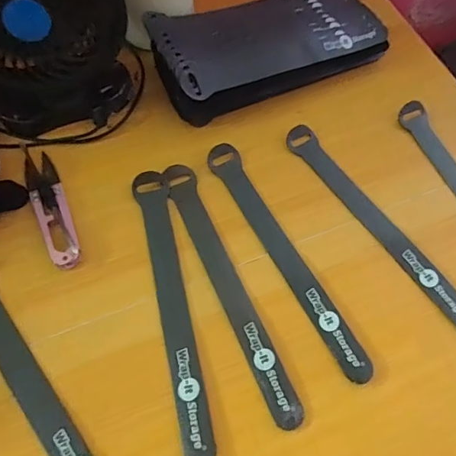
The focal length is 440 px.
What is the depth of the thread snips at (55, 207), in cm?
32.1
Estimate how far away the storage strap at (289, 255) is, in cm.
31.2
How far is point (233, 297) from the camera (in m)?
0.300
